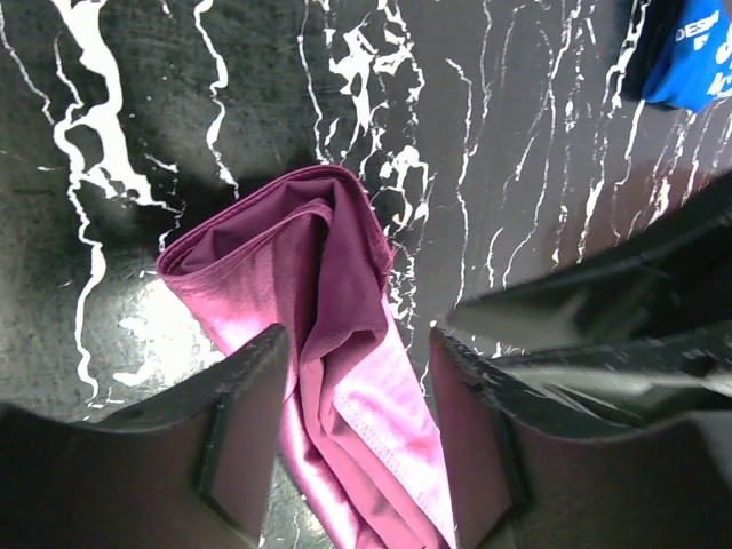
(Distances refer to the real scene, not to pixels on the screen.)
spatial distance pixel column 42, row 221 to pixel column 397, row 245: 15.3cm
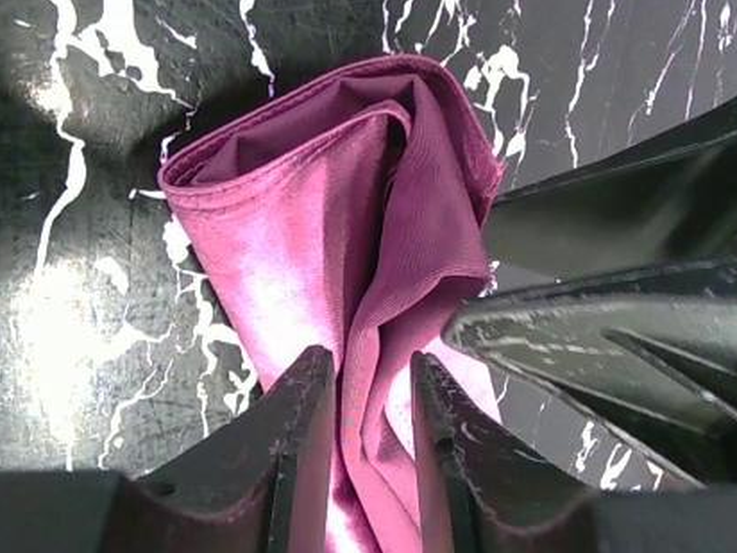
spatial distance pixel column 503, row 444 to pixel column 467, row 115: 11.1cm
